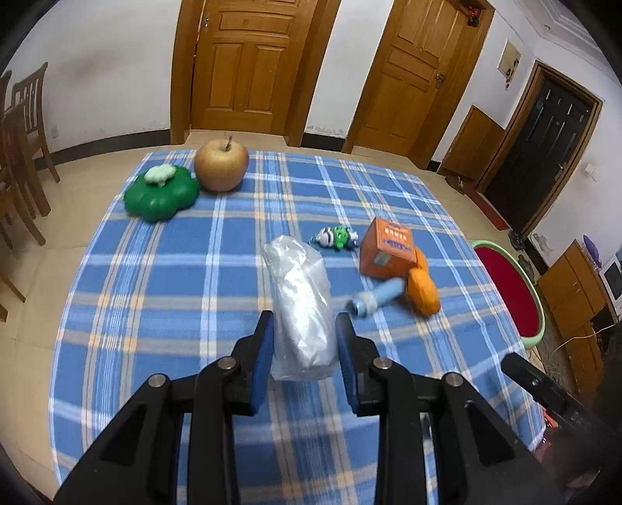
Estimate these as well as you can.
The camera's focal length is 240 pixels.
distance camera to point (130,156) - 1.23 m.
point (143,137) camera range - 1.27 m.
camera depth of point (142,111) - 1.13 m.
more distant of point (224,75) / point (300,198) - Point (224,75).
